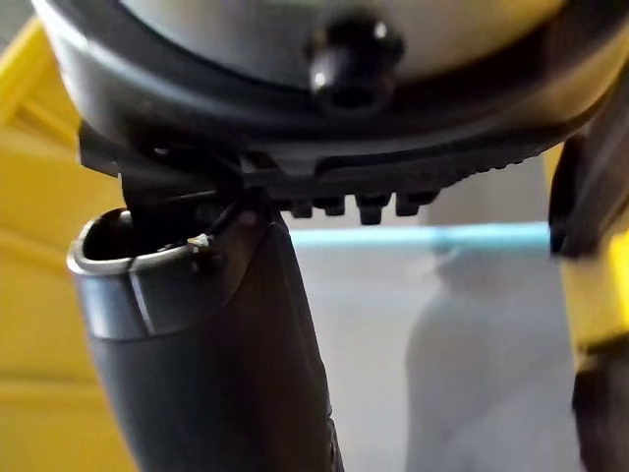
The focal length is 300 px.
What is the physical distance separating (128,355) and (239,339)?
2.2 cm

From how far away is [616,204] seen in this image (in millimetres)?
98

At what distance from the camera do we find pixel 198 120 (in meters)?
0.051

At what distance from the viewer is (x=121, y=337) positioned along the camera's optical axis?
60 mm

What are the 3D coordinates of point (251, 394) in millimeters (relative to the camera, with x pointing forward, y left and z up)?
(66, 16, -35)

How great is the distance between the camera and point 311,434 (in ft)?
0.266

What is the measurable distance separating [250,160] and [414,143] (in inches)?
1.34

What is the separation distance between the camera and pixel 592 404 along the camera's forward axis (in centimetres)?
11.5

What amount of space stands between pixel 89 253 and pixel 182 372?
0.035 meters

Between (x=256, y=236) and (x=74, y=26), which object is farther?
(x=256, y=236)

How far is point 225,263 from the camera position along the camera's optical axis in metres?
0.060

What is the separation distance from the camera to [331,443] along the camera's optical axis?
91 mm

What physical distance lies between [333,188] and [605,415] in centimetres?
13.6

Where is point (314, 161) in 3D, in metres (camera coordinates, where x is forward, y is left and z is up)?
(0.063, 0.001, 0.017)

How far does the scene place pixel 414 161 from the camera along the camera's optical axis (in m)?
0.065

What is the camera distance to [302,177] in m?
0.074

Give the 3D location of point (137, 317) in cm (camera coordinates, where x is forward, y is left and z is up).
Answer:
(5.8, 3.6, -1.5)

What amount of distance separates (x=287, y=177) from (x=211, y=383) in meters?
0.049

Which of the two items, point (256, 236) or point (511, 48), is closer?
point (511, 48)

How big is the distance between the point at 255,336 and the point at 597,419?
14.2cm
